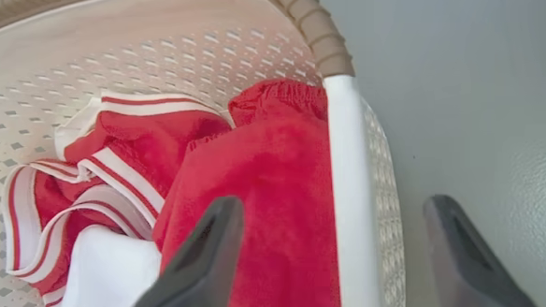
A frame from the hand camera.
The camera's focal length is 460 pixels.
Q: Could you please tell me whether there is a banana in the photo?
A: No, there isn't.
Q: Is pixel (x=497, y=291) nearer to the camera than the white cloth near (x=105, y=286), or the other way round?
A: Pixel (x=497, y=291)
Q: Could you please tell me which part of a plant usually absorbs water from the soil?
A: The roots
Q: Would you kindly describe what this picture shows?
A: A gripper is positioned over the edge of a light-coloured basket holding red and white fabric items, beside a plain grey surface.
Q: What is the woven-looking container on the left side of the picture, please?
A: A basket
